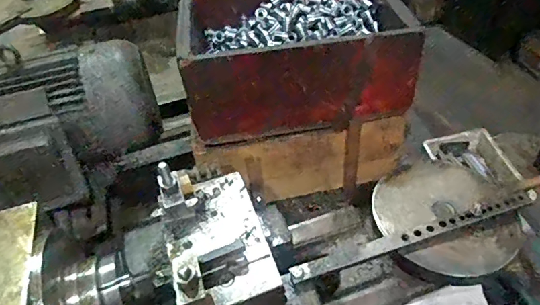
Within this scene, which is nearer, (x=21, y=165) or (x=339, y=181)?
(x=21, y=165)

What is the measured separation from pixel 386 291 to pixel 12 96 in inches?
23.16

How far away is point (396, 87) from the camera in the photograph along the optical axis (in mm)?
657

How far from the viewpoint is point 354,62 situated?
0.610 m

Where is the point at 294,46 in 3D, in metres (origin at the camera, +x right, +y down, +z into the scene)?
(0.034, -0.147, 0.585)

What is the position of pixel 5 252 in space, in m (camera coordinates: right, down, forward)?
(-0.247, 0.092, 0.415)

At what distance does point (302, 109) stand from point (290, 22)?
14.9cm

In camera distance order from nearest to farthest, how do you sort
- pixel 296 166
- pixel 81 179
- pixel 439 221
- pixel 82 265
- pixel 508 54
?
pixel 82 265, pixel 439 221, pixel 81 179, pixel 296 166, pixel 508 54

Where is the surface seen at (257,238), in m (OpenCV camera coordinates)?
(-0.014, 0.100, 0.518)

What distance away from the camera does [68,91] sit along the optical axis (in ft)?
2.117

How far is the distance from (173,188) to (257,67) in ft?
0.673

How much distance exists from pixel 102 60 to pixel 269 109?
0.276m

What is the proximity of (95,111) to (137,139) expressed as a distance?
0.246ft

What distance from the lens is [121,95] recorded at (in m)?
0.664

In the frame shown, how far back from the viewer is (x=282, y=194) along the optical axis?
2.531ft

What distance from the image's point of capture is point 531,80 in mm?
2223

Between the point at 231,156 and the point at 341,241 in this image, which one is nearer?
the point at 341,241

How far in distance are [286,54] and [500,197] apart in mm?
356

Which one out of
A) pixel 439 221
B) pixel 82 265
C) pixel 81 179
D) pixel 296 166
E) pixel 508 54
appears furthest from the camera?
pixel 508 54

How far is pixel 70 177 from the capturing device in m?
0.634

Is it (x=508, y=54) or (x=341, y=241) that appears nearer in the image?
(x=341, y=241)

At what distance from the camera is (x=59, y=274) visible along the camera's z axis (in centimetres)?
44.2

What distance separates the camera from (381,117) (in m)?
0.689
